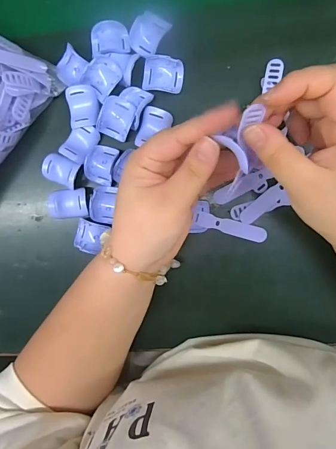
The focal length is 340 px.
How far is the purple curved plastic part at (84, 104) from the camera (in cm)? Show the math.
Endpoints: (82, 84), (82, 127)
Physical span ≈ 4.2 cm
Span in pixels = 127 - 84 = 43 px
Depth = focal length × physical span / span in pixels = 340 × 4.2 / 43 = 33.2 cm
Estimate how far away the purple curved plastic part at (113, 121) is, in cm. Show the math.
Endpoints: (123, 98), (108, 136)
Physical span ≈ 3.9 cm
Span in pixels = √((123 - 108)² + (136 - 98)²) = 41 px
Depth = focal length × physical span / span in pixels = 340 × 3.9 / 41 = 32.3 cm
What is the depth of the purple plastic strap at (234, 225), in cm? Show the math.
Endpoints: (194, 219), (267, 236)
Physical span ≈ 7.3 cm
Span in pixels = √((267 - 194)² + (236 - 219)²) = 75 px
Depth = focal length × physical span / span in pixels = 340 × 7.3 / 75 = 33.1 cm
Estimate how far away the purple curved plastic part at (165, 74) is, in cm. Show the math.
Endpoints: (143, 74), (184, 74)
Physical span ≈ 3.9 cm
Span in pixels = 184 - 143 = 41 px
Depth = focal length × physical span / span in pixels = 340 × 3.9 / 41 = 32.3 cm
